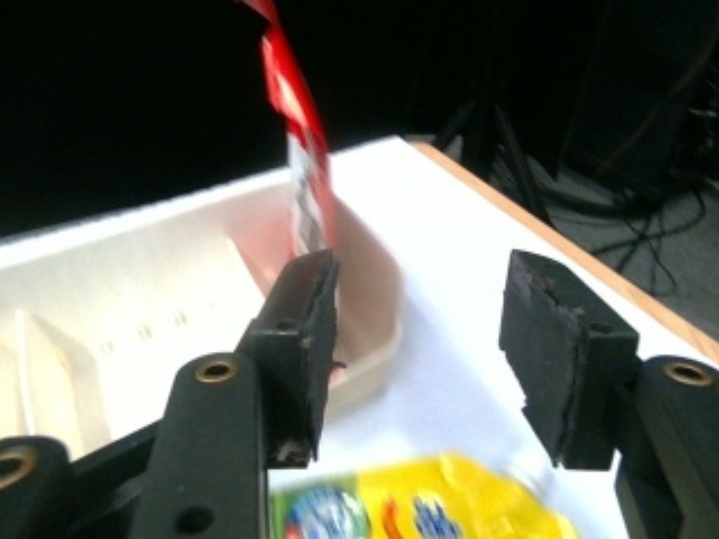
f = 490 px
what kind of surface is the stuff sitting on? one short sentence It's sitting on a white tabletop with a wood-coloured edge.
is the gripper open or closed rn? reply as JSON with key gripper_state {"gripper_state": "open"}
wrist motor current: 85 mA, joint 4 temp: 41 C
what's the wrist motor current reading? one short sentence The wrist motor current is 85 mA.
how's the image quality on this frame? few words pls Soft and blurry, with overexposed whites
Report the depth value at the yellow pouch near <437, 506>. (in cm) 24.7 centimeters, roughly.
